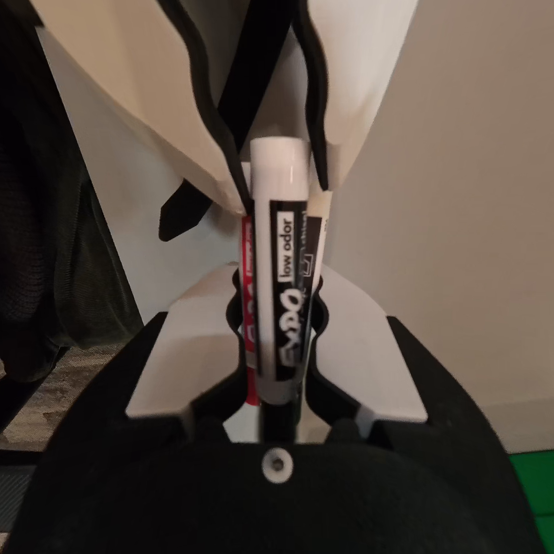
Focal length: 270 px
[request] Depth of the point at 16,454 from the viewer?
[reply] 9in
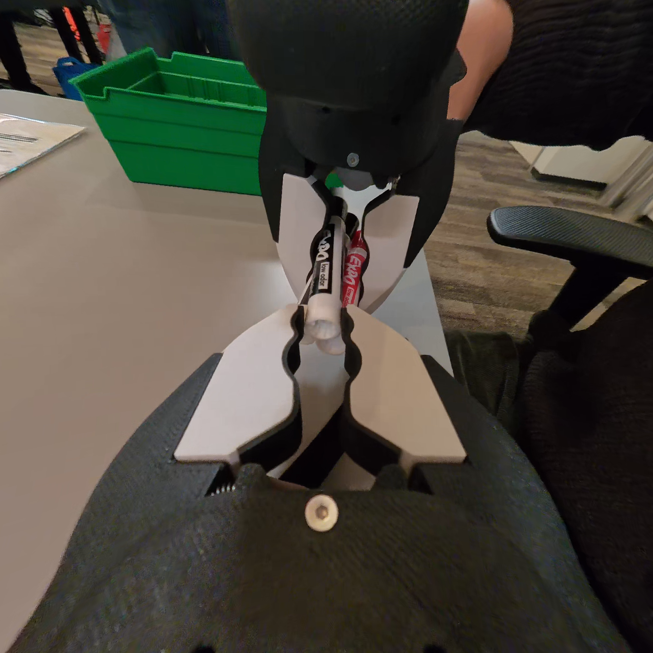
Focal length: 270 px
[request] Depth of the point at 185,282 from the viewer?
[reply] 10in
